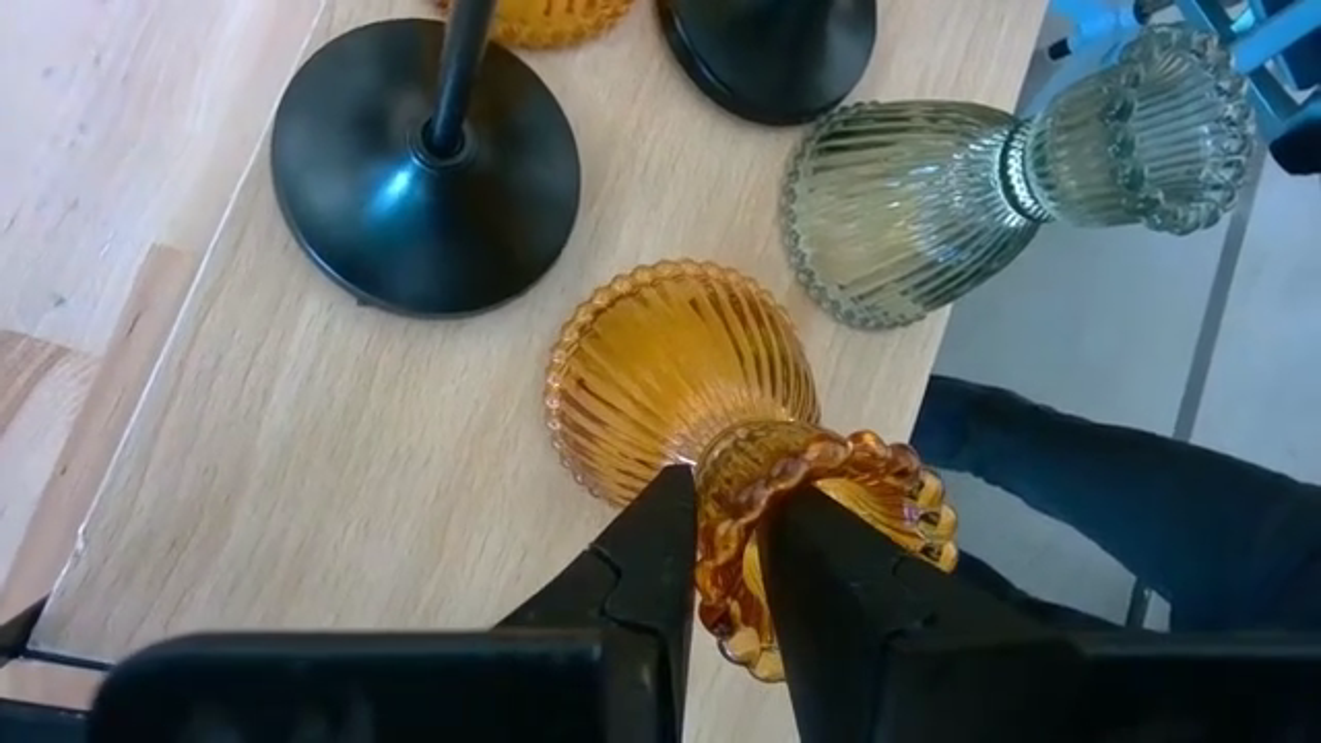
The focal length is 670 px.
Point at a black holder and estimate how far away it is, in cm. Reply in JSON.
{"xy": [424, 168], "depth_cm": 13.6}
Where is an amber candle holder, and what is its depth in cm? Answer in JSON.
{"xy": [682, 384], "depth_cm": 12.6}
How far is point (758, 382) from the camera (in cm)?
12.6
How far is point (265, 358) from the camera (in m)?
0.15
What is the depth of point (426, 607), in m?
0.16
